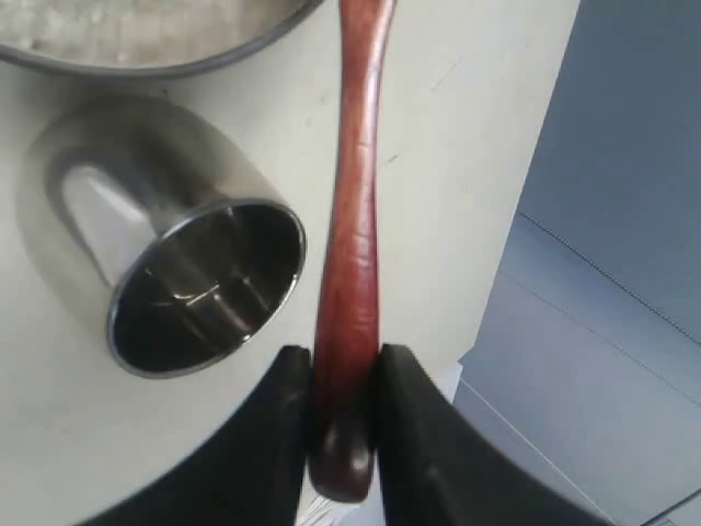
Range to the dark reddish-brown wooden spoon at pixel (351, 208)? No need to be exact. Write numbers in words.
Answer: Eleven centimetres
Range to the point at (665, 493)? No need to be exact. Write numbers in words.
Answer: Ninety-two centimetres
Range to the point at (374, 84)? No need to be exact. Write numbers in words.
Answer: Eleven centimetres
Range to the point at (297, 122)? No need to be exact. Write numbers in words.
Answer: Twenty-five centimetres
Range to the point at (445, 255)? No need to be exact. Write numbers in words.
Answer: Forty-six centimetres
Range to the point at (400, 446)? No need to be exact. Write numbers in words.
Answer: Eight centimetres
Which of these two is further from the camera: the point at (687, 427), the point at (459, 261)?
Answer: The point at (687, 427)
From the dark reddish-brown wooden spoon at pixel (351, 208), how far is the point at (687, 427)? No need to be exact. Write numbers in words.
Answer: Ninety centimetres
